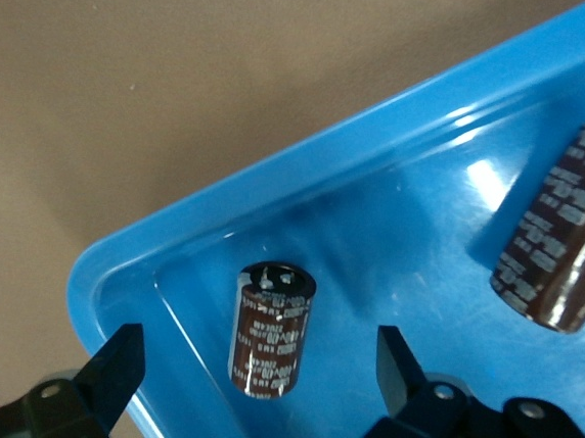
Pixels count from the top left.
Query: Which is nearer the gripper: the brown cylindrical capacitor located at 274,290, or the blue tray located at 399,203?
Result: It would be the brown cylindrical capacitor.
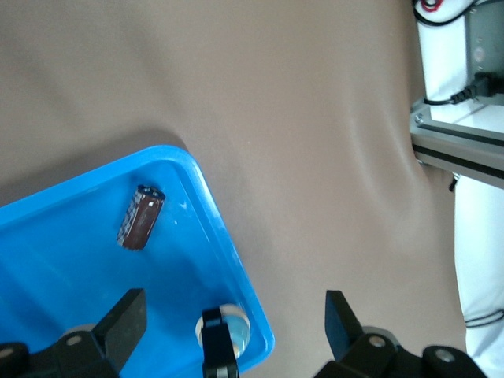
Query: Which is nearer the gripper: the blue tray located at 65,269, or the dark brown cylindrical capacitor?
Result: It would be the dark brown cylindrical capacitor.
